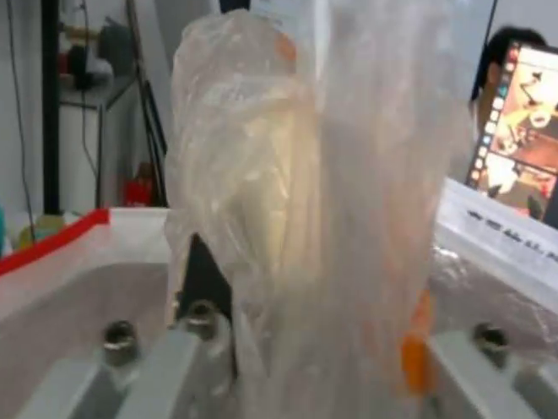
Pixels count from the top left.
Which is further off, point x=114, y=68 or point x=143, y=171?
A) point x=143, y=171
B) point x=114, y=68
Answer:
A)
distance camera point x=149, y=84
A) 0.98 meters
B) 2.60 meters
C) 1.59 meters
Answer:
B)
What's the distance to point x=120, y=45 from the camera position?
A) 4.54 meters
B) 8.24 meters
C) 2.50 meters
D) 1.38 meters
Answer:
C)
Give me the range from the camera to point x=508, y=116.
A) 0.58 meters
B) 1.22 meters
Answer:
B)
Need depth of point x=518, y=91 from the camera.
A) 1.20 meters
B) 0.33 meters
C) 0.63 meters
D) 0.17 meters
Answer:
A)
